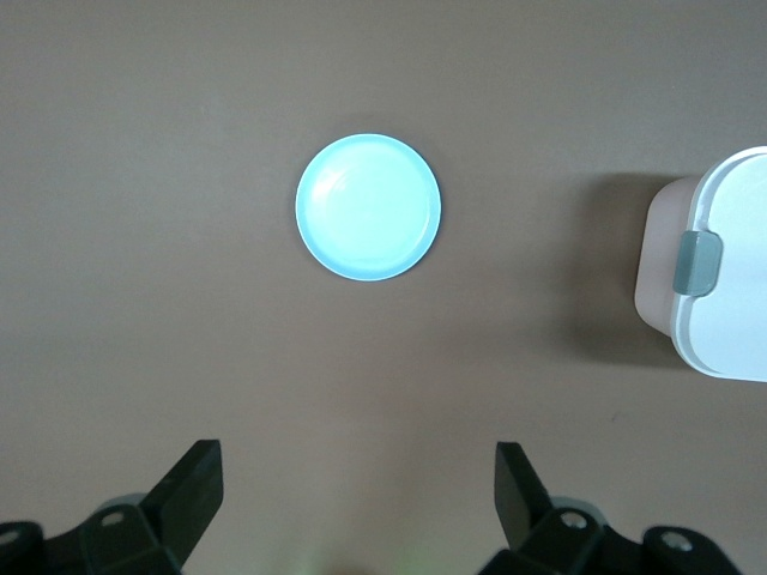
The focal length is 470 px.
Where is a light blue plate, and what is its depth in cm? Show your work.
Position in the image: (368, 206)
Opposite edges: (295, 207), (441, 207)
Apparent span = 441 − 295 = 146 px
Actual span ≈ 18.7 cm
Depth = focal length × actual span / apparent span = 470 × 18.7 / 146 = 60.2 cm
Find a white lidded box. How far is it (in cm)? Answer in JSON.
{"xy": [725, 276], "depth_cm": 46.6}
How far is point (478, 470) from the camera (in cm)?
67.1
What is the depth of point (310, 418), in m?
0.661
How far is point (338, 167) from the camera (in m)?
0.595
